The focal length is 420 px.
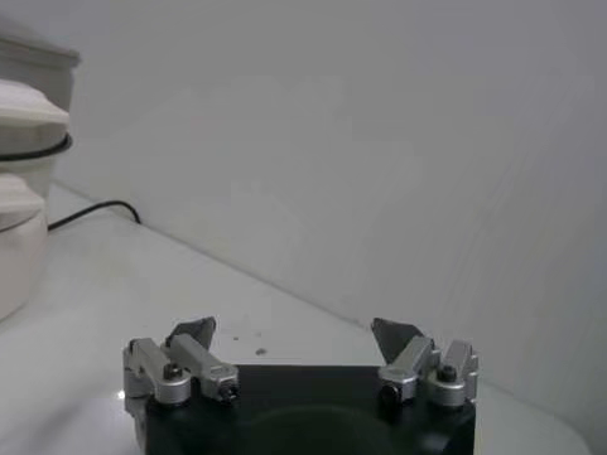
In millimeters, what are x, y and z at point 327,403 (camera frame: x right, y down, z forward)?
(8, 61, 143)

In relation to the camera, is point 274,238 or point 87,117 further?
point 87,117

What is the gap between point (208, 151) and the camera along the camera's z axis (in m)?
0.58

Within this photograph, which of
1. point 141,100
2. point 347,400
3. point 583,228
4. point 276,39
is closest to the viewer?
point 347,400

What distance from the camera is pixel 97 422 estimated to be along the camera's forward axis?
0.805ft

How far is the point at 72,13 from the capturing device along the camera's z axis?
613 millimetres

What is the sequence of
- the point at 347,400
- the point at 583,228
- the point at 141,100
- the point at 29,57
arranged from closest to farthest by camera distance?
the point at 347,400 < the point at 29,57 < the point at 583,228 < the point at 141,100

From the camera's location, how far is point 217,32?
0.55 meters

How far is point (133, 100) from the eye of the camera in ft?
1.98

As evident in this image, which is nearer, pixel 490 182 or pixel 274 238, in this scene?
pixel 490 182

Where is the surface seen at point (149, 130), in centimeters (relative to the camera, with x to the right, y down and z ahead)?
(-22.7, -14.3, 60.2)

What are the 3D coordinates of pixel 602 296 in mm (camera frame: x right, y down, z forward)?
(314, 73, 459)

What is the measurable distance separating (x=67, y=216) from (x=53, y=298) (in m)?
0.23

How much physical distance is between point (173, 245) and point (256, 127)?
0.666 feet

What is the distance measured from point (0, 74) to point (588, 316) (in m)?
0.57

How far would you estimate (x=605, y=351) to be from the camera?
0.47m

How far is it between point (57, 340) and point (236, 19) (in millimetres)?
436

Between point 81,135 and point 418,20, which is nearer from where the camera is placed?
point 418,20

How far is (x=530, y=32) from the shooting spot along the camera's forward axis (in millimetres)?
439

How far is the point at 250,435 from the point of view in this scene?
12.5 centimetres

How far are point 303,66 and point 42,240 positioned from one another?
0.36 meters

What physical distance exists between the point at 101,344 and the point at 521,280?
43.9 cm

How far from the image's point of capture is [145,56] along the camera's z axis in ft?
1.93
